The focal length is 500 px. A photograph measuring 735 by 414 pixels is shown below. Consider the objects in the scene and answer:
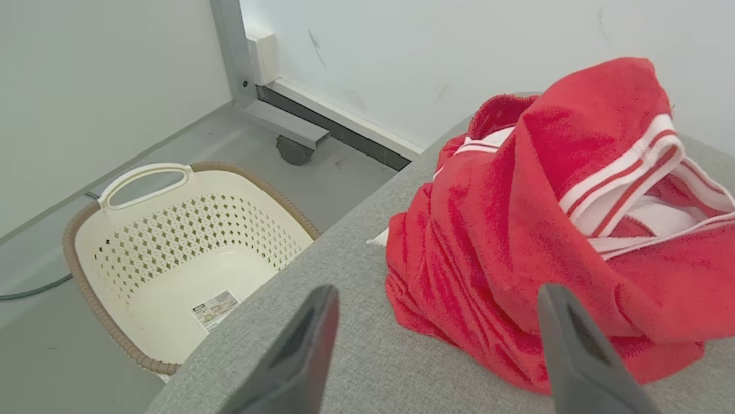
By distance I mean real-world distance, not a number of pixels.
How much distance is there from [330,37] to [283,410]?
85.5 centimetres

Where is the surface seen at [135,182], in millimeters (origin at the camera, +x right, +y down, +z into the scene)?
(-317, -31, 726)

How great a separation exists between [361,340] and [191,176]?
523 mm

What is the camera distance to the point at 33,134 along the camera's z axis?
2.355ft

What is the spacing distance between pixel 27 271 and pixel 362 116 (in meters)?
0.599

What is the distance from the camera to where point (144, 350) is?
0.547 meters

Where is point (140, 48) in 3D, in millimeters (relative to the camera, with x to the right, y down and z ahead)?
(-330, -229, 801)

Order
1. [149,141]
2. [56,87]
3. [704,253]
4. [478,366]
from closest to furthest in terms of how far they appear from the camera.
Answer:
[704,253] < [478,366] < [56,87] < [149,141]

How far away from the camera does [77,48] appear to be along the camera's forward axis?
72.7 cm

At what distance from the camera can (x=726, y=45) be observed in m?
0.502

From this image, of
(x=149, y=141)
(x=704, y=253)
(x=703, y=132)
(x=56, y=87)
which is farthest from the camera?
(x=149, y=141)

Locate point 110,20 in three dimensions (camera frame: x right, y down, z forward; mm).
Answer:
(-348, -251, 750)

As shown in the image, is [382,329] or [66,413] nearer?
[382,329]

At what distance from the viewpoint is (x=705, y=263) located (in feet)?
0.712

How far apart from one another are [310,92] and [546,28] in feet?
1.570

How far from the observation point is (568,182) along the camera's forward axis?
225 mm

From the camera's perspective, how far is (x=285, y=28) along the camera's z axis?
93.1 centimetres

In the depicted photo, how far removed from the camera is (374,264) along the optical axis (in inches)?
12.84

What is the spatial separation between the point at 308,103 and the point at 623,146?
803 mm

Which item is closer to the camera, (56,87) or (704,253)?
(704,253)

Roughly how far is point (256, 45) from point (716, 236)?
0.875 m

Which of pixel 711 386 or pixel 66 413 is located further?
pixel 66 413

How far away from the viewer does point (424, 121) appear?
32.74 inches
